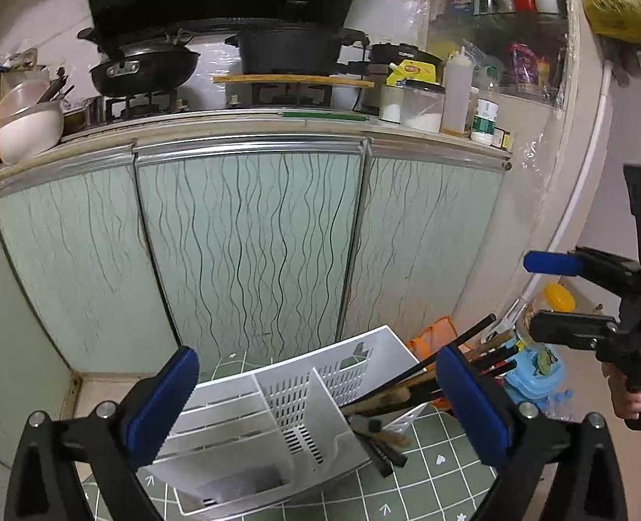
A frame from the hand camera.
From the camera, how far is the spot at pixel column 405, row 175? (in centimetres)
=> 58.5 centimetres
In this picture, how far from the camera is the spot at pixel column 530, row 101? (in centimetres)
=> 52.1 centimetres
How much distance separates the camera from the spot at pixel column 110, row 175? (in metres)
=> 0.429 metres
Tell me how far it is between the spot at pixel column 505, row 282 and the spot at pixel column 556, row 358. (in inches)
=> 13.2 inches
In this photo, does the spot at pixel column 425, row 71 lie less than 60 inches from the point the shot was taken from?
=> Yes
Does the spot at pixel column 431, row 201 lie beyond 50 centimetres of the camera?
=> Yes
